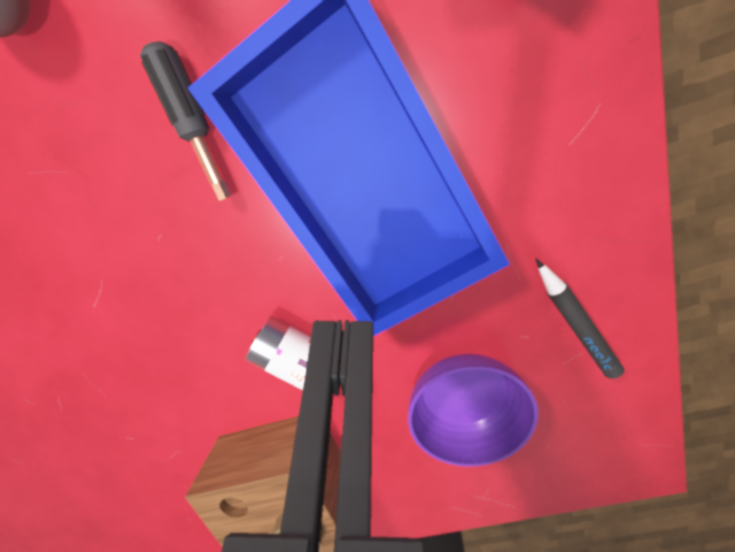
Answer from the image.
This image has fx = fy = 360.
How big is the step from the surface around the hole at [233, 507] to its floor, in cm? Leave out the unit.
0.7
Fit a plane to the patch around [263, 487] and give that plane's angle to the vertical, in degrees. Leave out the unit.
89
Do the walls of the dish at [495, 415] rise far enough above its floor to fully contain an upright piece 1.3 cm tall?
yes
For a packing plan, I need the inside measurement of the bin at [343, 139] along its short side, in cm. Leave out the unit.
7.5
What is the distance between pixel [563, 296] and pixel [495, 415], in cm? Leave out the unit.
10.6
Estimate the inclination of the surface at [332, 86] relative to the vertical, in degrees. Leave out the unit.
90
